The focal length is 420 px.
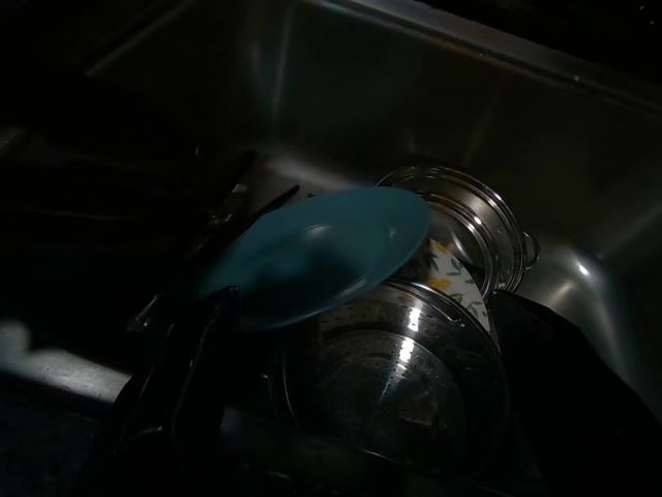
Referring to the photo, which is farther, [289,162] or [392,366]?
[289,162]

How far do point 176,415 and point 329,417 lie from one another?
0.846 feet

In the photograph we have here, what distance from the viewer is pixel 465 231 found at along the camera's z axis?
45.4 centimetres

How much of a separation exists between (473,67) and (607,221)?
22.4cm

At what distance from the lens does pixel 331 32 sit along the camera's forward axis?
383mm

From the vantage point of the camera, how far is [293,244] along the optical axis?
37.8cm

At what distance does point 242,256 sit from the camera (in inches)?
15.27

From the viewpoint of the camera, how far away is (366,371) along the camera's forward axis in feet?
1.06

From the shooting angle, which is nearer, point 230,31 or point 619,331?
point 230,31

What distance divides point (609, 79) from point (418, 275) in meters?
0.26

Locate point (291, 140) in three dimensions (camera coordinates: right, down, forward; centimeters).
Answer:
(-4.0, -11.3, 47.0)

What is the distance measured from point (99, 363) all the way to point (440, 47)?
14.76 inches

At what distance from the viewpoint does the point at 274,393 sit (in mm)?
262

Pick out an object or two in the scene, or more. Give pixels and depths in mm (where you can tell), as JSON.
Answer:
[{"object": "plate", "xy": [321, 250]}, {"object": "perforated pot", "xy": [393, 382], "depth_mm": 321}]

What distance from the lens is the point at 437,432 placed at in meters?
0.30

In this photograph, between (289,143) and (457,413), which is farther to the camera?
(289,143)

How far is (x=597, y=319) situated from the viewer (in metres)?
0.44

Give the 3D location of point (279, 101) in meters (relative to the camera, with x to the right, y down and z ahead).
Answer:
(-0.048, -0.142, 0.429)
